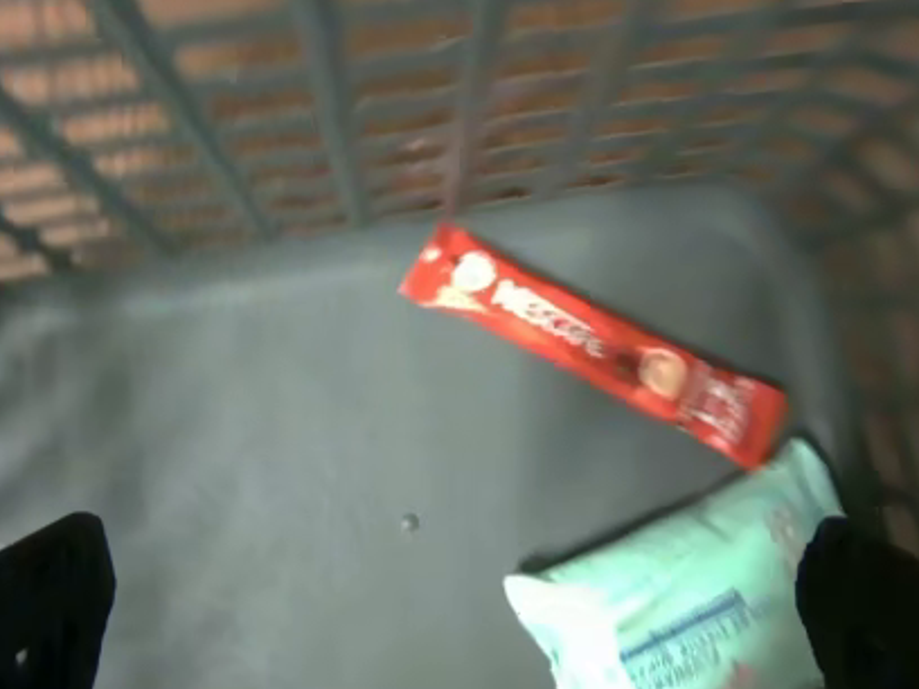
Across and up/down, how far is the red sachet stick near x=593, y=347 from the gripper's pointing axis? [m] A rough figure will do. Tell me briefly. It's 0.06 m to the right and 0.07 m down.
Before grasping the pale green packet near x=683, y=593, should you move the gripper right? yes
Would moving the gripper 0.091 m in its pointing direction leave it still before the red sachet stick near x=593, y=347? yes
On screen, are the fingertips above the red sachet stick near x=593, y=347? No.
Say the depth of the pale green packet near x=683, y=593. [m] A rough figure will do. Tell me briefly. The pale green packet near x=683, y=593 sits about 0.26 m away.
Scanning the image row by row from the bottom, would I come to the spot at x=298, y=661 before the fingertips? Yes.
